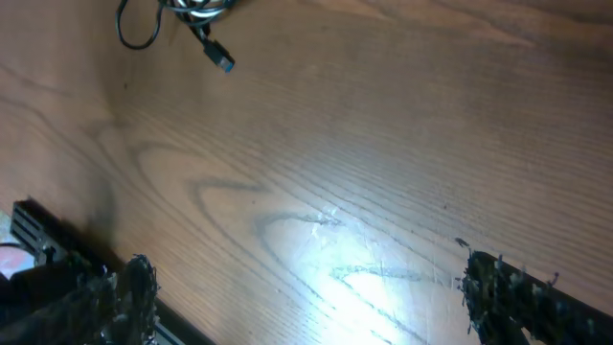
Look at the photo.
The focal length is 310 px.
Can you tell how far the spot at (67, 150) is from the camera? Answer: Looking through the camera, the spot at (67, 150) is about 47.2cm away.
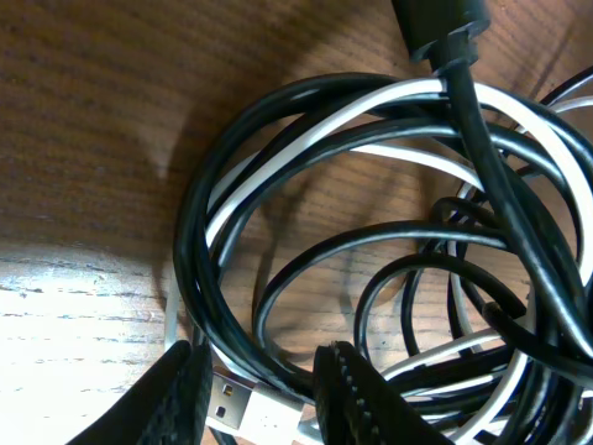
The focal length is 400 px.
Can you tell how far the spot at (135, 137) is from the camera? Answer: Looking through the camera, the spot at (135, 137) is about 8.8cm away.
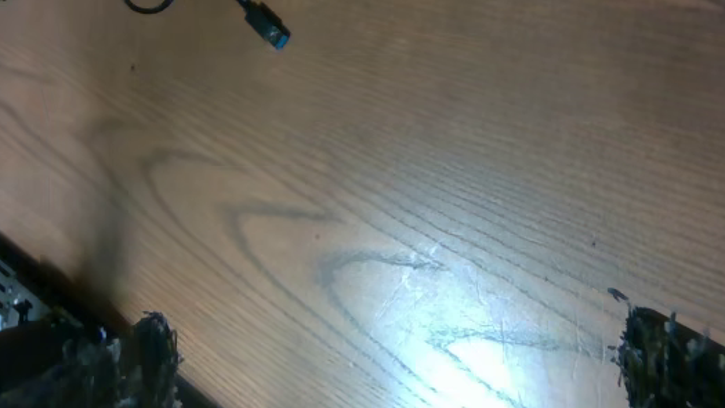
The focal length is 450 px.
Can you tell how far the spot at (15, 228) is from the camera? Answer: Looking through the camera, the spot at (15, 228) is about 53.6cm away.
